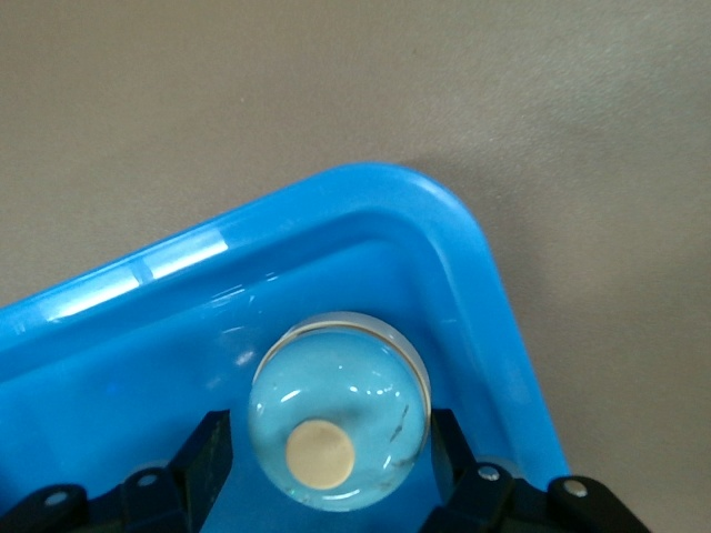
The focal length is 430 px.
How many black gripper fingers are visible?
Two black gripper fingers are visible.
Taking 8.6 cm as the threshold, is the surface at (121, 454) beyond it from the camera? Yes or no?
yes
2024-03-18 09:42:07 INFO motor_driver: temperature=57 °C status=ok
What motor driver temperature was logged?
57 °C
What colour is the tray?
The tray is bright blue.
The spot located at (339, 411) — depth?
It's roughly 11.6 cm from the lens.
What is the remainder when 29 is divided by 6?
The remainder is 5.
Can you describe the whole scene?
A round, shiny light-blue object with a cream circle on it sits in a blue tray, between two black gripper fingers. The tray has a rounded corner and rests on a plain greyish-brown surface. Light reflects off the tray's rim and the round object.
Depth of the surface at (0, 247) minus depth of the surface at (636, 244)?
My estimate is 3.6 cm.
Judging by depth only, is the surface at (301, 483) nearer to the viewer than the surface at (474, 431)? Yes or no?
yes
